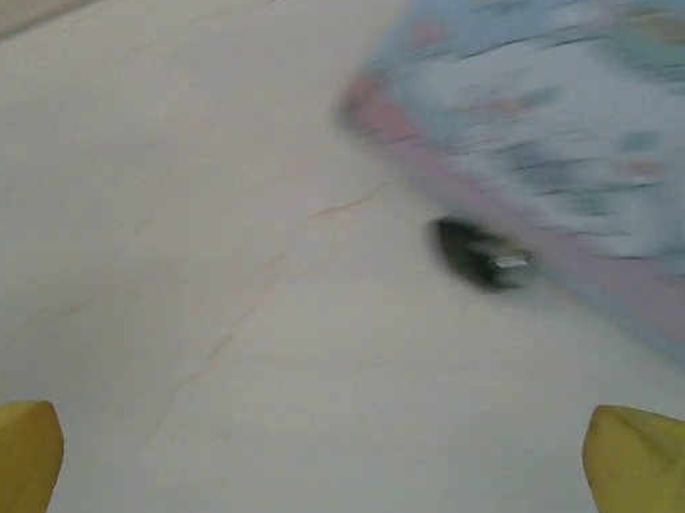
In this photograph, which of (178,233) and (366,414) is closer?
(366,414)

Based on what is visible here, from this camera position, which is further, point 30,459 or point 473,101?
point 473,101

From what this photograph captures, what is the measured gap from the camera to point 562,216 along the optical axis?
171mm

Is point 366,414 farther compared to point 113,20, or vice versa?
point 113,20

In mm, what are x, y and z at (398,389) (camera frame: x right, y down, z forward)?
(26, 64, 256)

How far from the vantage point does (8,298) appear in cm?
40.8

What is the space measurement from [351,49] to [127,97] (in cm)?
19.5

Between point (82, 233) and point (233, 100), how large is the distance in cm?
15.4

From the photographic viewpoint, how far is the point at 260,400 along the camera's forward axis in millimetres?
287

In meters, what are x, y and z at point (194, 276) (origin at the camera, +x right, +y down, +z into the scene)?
(-0.093, 0.013, 0.329)

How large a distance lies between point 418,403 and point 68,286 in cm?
27.5

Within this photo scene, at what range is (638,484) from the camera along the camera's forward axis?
3.29 inches

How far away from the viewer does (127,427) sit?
0.32 metres

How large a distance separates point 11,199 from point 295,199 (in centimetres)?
29.2

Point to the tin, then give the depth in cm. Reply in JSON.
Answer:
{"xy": [575, 107], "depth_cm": 17.8}

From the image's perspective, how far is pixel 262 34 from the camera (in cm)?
35.8

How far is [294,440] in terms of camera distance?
0.27 m

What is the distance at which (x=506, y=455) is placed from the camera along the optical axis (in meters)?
0.23
